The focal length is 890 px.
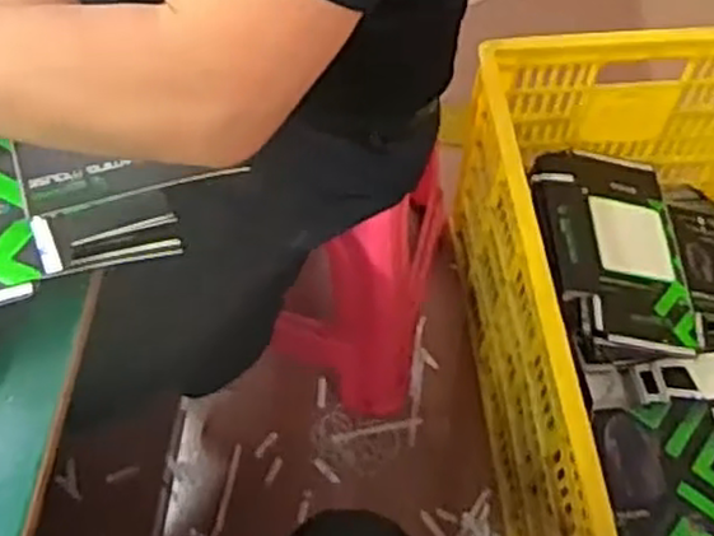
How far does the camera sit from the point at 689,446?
1276mm

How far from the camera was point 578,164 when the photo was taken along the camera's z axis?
1362 millimetres

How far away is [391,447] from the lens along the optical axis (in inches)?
53.34

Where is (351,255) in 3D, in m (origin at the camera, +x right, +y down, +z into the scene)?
(-0.008, -0.019, 1.067)

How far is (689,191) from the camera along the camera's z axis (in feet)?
4.905

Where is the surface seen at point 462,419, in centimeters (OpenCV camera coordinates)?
(16.0, 22.7, 141.2)

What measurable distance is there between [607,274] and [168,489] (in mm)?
704

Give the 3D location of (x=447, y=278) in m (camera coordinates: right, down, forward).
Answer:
(0.147, 0.011, 1.496)

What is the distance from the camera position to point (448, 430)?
1409 mm

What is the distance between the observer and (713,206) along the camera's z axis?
1.485m

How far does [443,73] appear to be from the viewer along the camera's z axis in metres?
0.886

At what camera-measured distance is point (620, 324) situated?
49.67 inches

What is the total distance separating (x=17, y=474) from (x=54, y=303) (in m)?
0.109

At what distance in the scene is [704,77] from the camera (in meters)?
1.290
